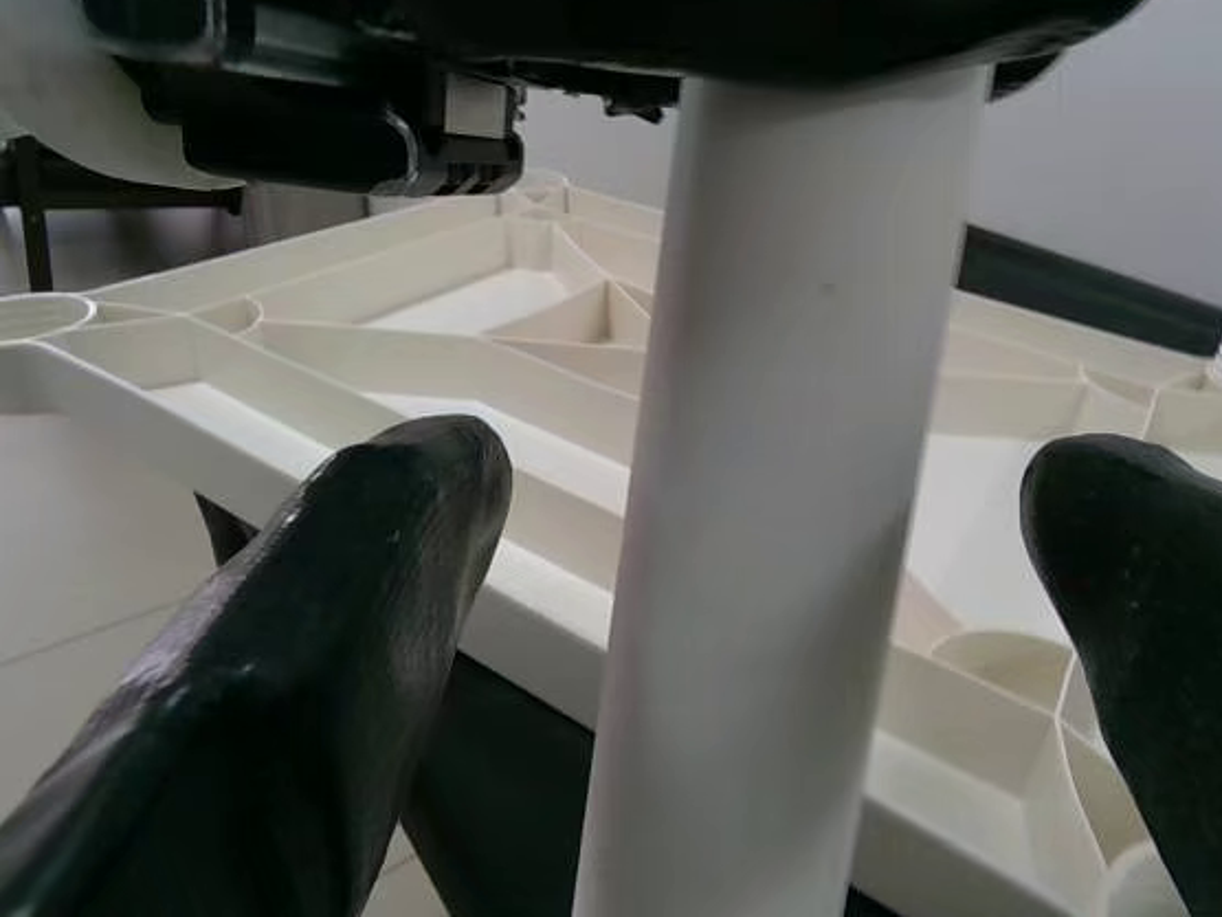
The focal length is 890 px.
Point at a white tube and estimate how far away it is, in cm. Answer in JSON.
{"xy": [814, 225], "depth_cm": 8.1}
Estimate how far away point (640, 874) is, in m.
0.095
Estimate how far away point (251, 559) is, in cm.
6.4
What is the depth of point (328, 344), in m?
0.432
